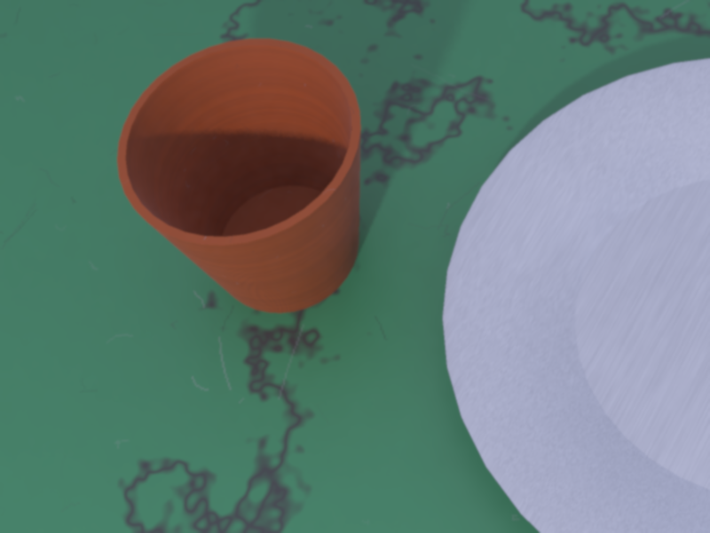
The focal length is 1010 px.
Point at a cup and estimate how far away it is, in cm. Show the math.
Pixel: (251, 169)
Edges: (238, 40), (238, 299)
Size in the image = 299 - 40 = 259 px
Real size ~ 9.5 cm
Distance = focal length * real size / size in the image = 1010 * 9.5 / 259 = 37.0 cm
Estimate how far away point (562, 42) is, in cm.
43.6
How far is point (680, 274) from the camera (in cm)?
37.2
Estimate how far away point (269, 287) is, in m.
0.365
